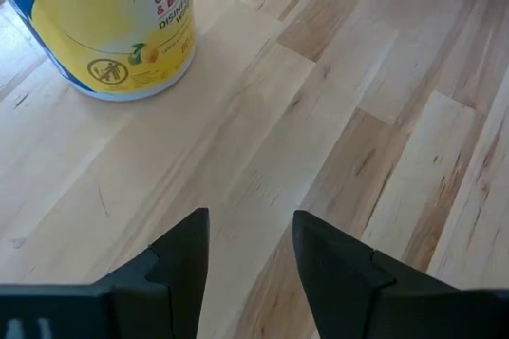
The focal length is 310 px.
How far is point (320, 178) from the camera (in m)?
0.212
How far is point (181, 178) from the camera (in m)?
0.209
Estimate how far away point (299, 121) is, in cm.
22.6
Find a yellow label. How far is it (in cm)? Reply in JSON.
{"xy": [112, 47], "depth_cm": 17.4}
